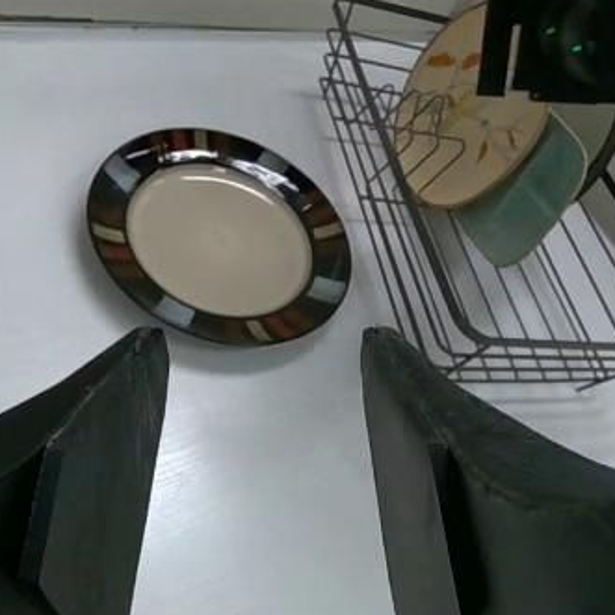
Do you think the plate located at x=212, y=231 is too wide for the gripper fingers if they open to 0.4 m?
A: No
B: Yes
A: No
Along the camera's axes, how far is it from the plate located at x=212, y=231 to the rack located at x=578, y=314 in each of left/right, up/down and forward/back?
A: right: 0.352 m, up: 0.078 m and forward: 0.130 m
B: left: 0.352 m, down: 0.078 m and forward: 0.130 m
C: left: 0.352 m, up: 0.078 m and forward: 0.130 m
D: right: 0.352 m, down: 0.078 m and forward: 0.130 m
D: right: 0.352 m, down: 0.078 m and forward: 0.130 m
